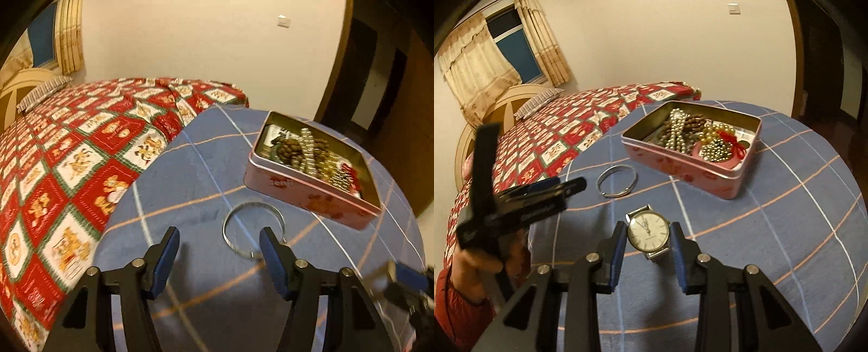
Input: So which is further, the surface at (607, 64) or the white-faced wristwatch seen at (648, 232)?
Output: surface at (607, 64)
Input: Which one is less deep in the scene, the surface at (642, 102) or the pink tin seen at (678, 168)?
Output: pink tin seen at (678, 168)
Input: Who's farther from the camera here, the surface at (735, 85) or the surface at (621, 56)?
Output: surface at (621, 56)
